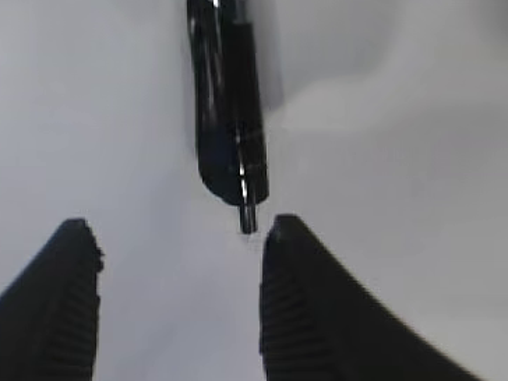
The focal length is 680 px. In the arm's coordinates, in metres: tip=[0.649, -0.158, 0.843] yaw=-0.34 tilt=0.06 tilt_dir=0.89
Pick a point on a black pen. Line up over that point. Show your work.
Black pen: at (230, 147)
Going straight down, the gripper lands at: (169, 136)
Offset right in the picture ≈ 0.014 m
Offset up in the picture ≈ 0.001 m
Picture right, in the arm's axes = (cos(yaw), sin(yaw)) = (cos(-0.34), sin(-0.34)) = (0.943, -0.333)
Picture up, in the arm's axes = (-sin(yaw), cos(yaw)) = (0.333, 0.943)
Move = offset right · picture right + offset up · picture up = 0.014 · (0.943, -0.333) + 0.001 · (0.333, 0.943) = (0.014, -0.004) m
Target = tip + move = (0.649, -0.158) + (0.014, -0.004) = (0.663, -0.162) m
Length of the move = √(0.014² + (-0.004)²) = 0.015 m
Lined up to begin with (within 0.02 m)? 0.015 < 0.02, so yes
